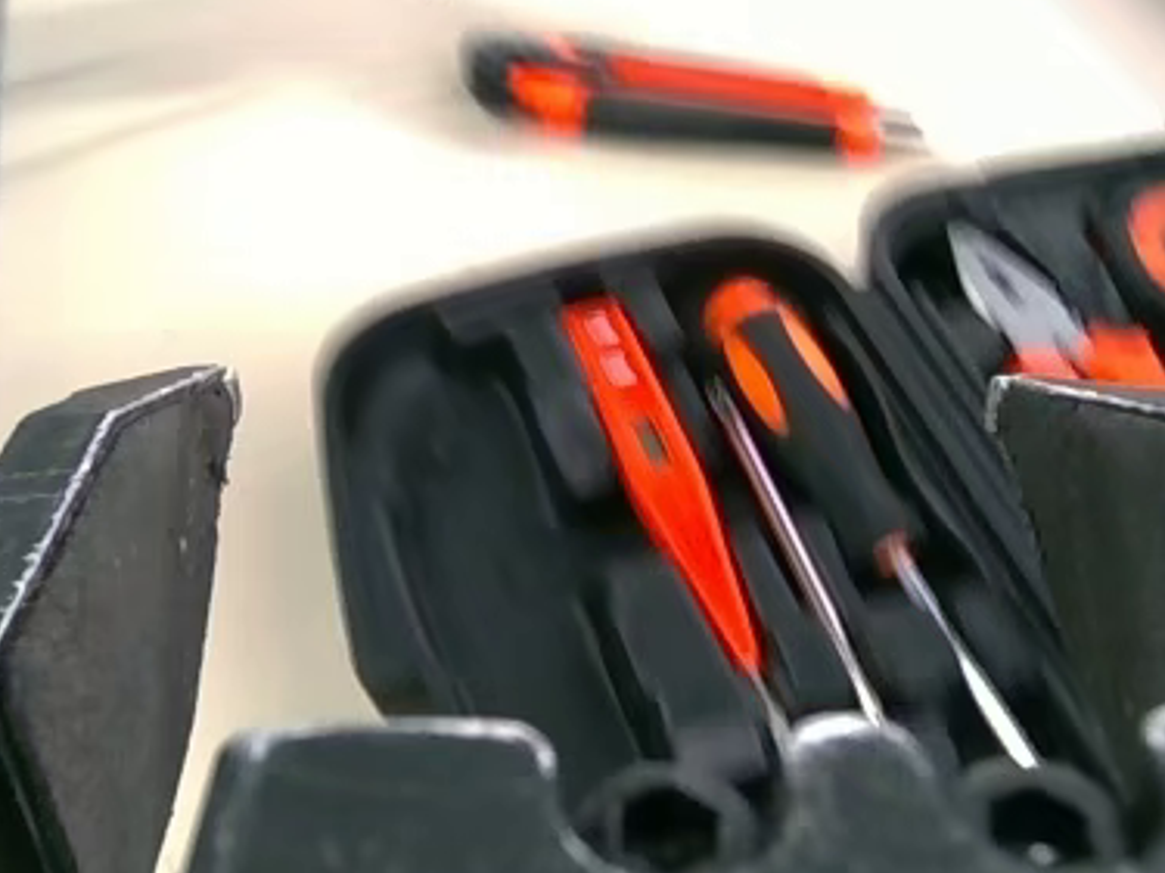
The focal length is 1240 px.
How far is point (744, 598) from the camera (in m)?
0.266
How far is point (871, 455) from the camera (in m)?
0.288
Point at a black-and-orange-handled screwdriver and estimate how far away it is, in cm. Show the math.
Position in the image: (566, 85)
Edges: (467, 75), (915, 125)
Span in pixels = √((915 - 467)² + (125 - 75)²) = 451 px
Actual span ≈ 14.7 cm
Distance = focal length · actual span / span in pixels = 1240 · 14.7 / 451 = 40.4 cm
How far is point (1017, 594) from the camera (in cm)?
26.1
